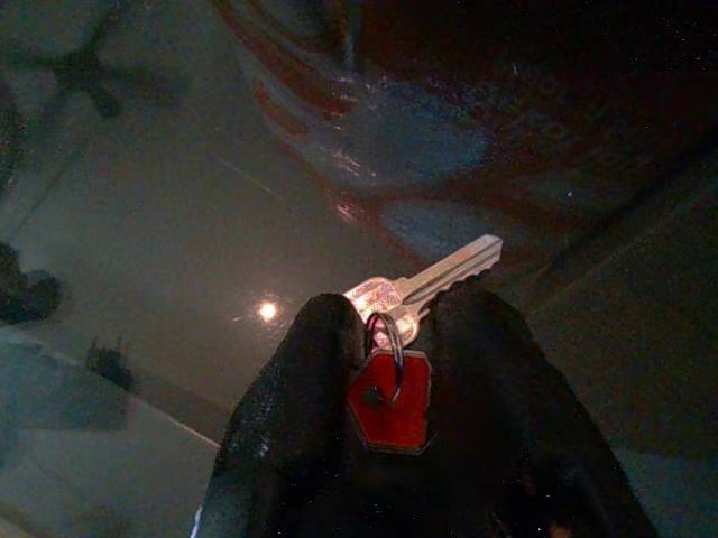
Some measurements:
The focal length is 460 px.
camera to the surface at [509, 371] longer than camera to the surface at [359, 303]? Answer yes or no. No.
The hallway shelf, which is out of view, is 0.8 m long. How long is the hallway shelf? The hallway shelf is 0.8 m long.
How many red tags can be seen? There is one red tag.
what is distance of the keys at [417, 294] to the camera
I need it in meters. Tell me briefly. It's 0.100m away.
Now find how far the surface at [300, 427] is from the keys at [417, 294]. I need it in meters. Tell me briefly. roughly 0.047m
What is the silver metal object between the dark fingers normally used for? It is normally used to open and close a lock.
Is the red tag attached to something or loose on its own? Attached to a metal ring
